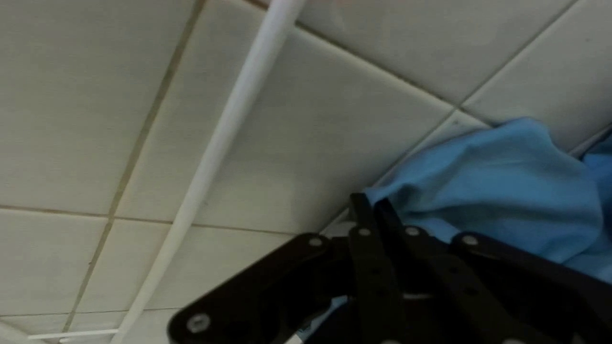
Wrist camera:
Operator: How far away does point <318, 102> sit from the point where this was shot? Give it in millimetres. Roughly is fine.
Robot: 129
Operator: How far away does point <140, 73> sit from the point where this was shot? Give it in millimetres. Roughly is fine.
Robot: 102
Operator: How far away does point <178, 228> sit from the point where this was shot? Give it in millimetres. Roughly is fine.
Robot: 163
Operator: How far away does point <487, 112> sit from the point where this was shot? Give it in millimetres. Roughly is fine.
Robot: 159
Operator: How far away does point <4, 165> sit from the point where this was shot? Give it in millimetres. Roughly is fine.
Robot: 116
